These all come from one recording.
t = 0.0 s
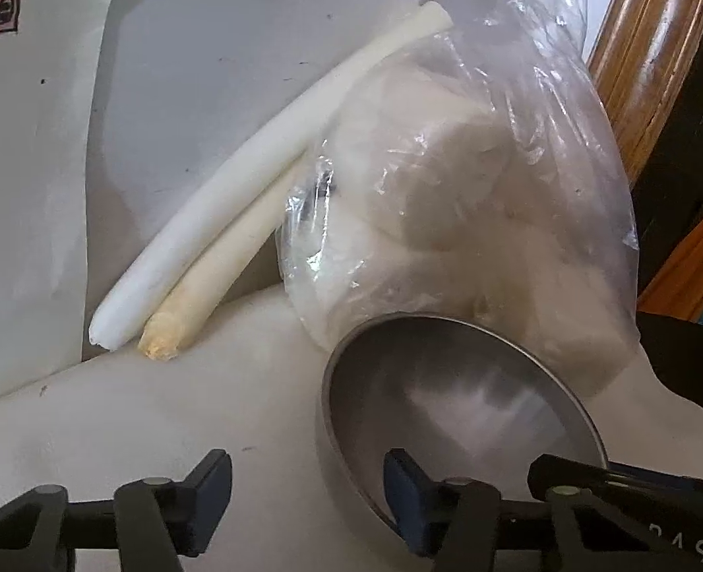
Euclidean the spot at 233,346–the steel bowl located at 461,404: 11.0 cm
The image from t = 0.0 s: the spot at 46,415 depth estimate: 16.6 cm
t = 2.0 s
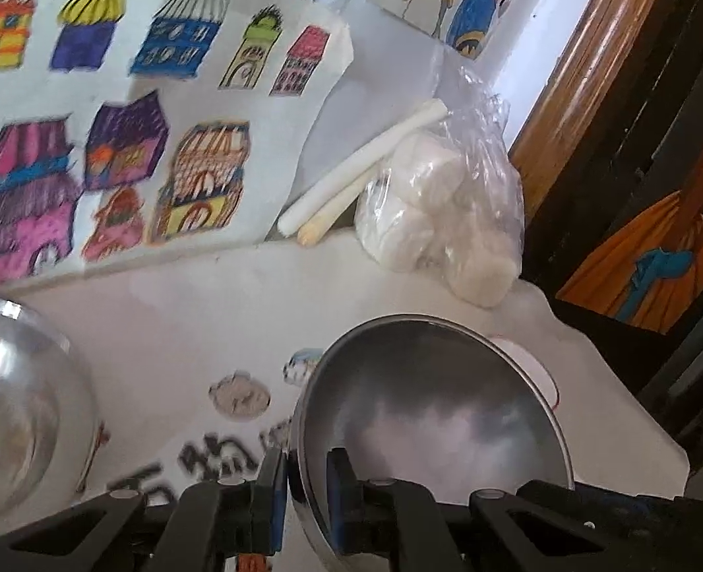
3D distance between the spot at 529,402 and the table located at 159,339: 22.8 cm
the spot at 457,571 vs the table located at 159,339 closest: the spot at 457,571
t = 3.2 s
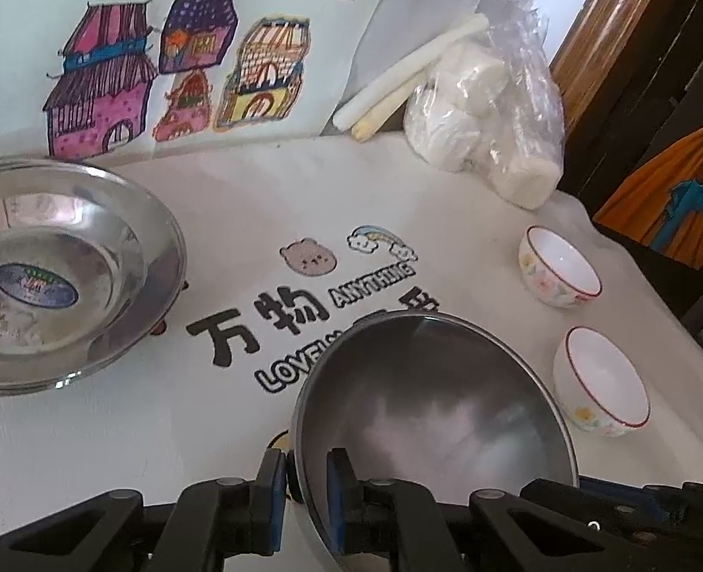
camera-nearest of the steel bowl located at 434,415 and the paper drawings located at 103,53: the steel bowl
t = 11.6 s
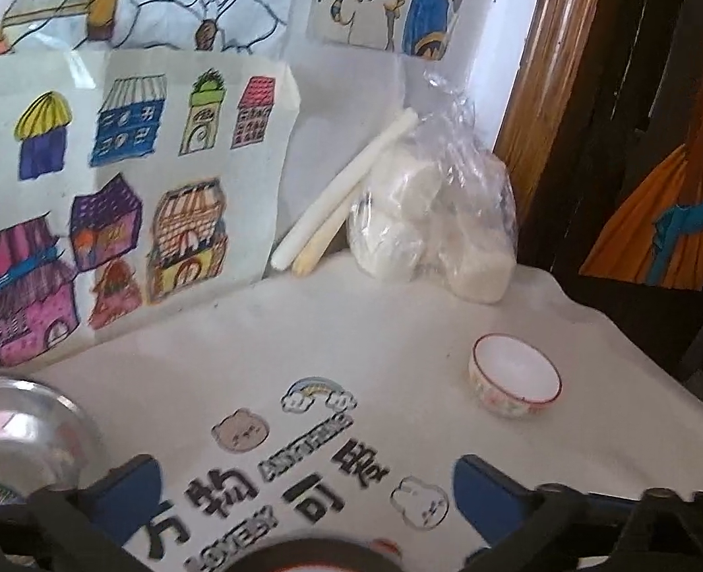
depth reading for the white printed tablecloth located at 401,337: 47.0 cm
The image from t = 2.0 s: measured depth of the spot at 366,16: 37.3 cm
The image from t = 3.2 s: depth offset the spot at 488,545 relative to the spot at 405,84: -42.5 cm
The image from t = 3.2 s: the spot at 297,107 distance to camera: 42.6 cm
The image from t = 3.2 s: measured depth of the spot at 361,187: 42.9 cm
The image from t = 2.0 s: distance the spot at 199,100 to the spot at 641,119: 78.2 cm
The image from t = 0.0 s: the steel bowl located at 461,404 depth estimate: 21.2 cm
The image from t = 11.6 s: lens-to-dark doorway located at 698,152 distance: 86.4 cm
